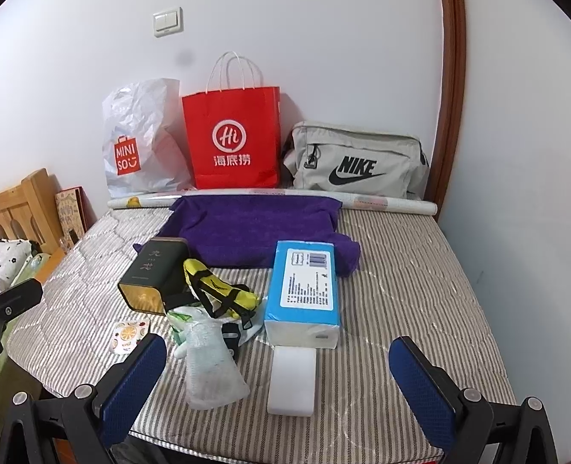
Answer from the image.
pixel (179, 351) depth (from camera) - 28 cm
nearer of pixel (235, 185) and pixel (132, 291) - pixel (132, 291)
nearer the camera, pixel (184, 140) or pixel (452, 303) - pixel (452, 303)
distance between pixel (235, 185) and pixel (179, 351) - 49 cm
